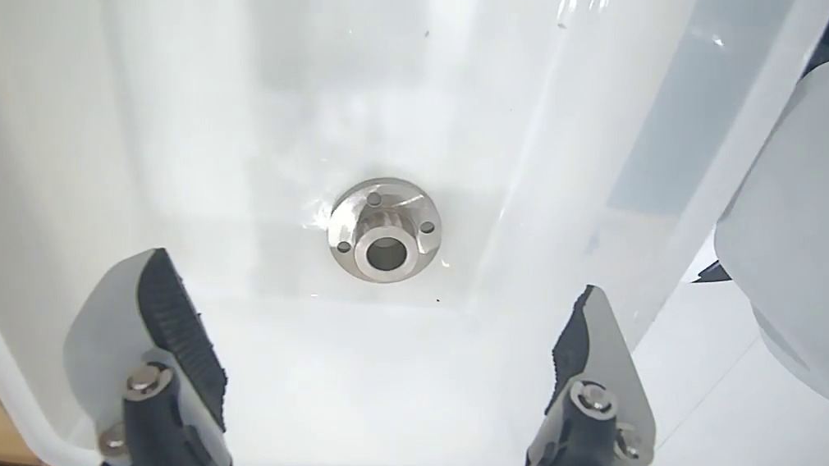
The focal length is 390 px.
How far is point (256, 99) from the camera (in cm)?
16.4
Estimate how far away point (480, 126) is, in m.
0.18
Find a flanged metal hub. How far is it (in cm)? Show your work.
Pixel: (384, 227)
Opposite edges: (327, 230), (441, 230)
Apparent size = 441 − 327 = 114 px
Real size ≈ 5.6 cm
Depth = focal length × real size / apparent size = 390 × 5.6 / 114 = 19.2 cm
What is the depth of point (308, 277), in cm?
21.6
